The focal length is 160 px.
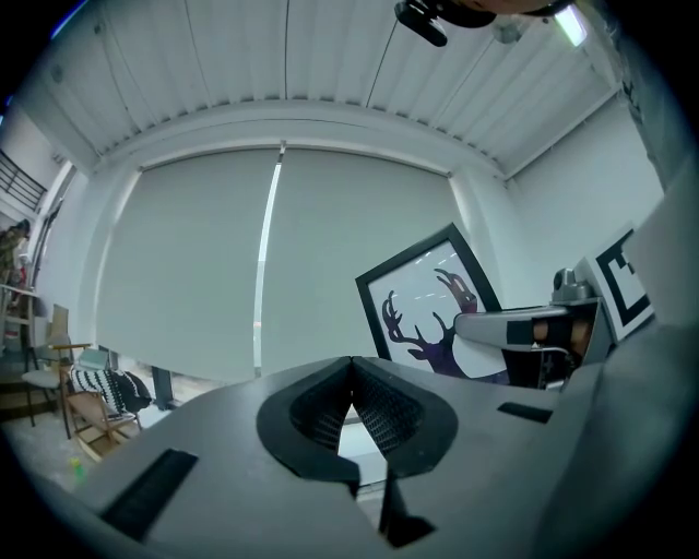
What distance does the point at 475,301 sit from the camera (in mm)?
154

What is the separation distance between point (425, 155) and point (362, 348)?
2.121 m

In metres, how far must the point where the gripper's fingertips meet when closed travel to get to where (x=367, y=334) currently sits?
1.096

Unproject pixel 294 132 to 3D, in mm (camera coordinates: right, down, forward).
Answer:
(-536, -1398, 1265)

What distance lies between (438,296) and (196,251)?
153.4 cm

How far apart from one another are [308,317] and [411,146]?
6.572 ft

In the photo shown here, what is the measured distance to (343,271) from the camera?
47.11 inches

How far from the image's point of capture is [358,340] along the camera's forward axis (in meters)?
1.113

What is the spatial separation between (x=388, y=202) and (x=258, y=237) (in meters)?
1.154

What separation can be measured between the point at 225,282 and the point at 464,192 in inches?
99.22

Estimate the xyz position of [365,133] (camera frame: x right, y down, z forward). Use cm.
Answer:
(16.4, -144.6, 136.8)

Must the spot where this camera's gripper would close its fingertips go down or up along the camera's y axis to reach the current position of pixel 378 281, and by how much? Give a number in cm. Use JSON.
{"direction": "up", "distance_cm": 4.5}

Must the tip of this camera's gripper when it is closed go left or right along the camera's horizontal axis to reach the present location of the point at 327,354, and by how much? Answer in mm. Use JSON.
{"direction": "left", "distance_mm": 158}

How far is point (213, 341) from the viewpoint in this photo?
2.950ft

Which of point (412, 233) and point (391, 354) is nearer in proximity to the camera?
point (391, 354)

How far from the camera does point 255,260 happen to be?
3.543 ft

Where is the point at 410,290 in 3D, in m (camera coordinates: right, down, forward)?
(0.080, 0.021, 0.208)

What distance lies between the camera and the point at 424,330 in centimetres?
18.5

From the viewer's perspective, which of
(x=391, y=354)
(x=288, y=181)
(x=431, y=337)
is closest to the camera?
(x=431, y=337)

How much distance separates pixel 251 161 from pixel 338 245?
1.210 metres

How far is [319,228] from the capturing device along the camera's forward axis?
1232 mm

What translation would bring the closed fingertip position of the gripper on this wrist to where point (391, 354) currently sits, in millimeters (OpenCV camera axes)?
(48, 52, 93)

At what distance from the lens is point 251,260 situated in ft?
3.526

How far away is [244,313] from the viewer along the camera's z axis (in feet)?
3.244

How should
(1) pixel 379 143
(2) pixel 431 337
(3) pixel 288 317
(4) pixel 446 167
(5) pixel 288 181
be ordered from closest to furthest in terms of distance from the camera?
(2) pixel 431 337 → (3) pixel 288 317 → (5) pixel 288 181 → (1) pixel 379 143 → (4) pixel 446 167

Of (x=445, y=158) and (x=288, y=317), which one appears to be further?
(x=445, y=158)
